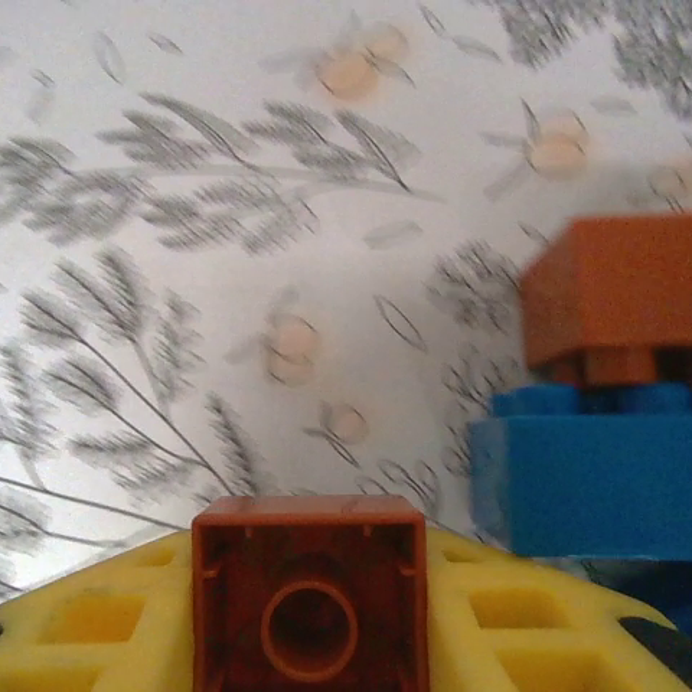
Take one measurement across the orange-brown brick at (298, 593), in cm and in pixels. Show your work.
Real size ≈ 3.0 cm
Endpoints: (193, 593), (427, 593)
Size in the image = 427 − 193 = 234 px
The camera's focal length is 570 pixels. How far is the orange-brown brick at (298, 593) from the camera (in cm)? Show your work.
Distance from the camera = focal length × real size ÷ size in the image = 570 × 3.0 ÷ 234 = 7.3 cm
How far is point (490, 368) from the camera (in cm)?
11.0
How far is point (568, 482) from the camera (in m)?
0.077
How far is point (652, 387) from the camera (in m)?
0.079
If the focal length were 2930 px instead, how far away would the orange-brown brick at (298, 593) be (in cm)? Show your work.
Distance from the camera = focal length × real size ÷ size in the image = 2930 × 3.0 ÷ 234 = 37.6 cm
